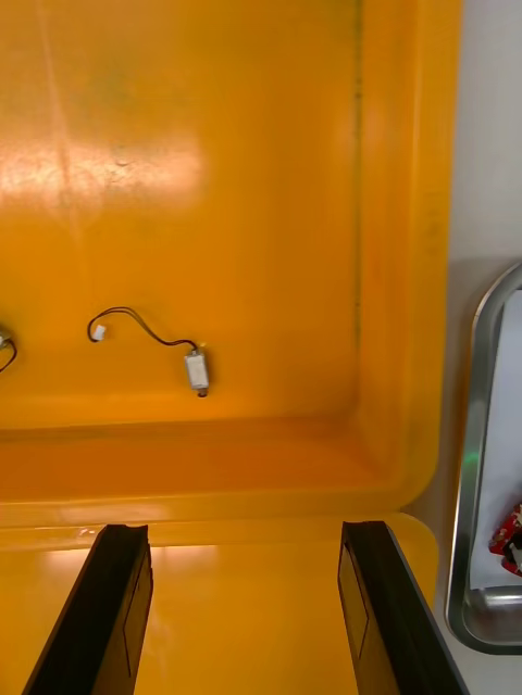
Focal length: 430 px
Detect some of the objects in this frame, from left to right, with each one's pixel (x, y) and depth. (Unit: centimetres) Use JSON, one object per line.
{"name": "small silver motor", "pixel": [195, 361], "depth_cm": 23.8}
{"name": "yellow plastic bin", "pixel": [223, 230], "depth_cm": 22.8}
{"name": "silver metal tray", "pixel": [485, 620], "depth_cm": 28.1}

